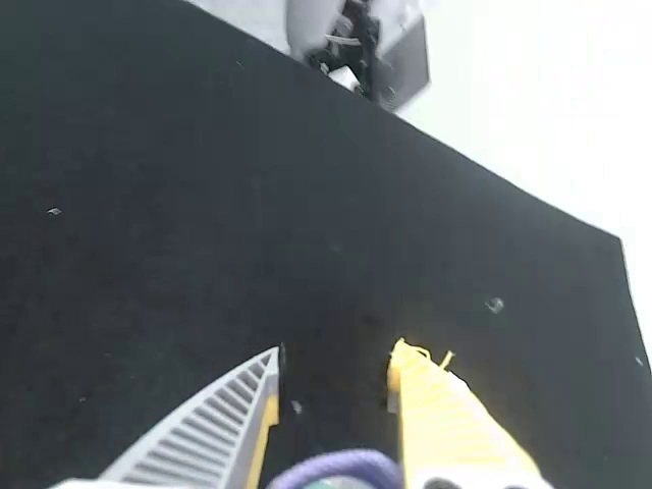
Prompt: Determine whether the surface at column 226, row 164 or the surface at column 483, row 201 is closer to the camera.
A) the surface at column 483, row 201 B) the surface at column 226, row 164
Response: B) the surface at column 226, row 164

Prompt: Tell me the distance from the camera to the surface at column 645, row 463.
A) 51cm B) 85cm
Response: A) 51cm

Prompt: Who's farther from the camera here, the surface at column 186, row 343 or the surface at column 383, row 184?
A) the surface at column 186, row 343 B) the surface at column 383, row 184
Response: B) the surface at column 383, row 184

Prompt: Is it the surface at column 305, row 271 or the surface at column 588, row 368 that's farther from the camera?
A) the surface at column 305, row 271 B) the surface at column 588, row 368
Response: B) the surface at column 588, row 368

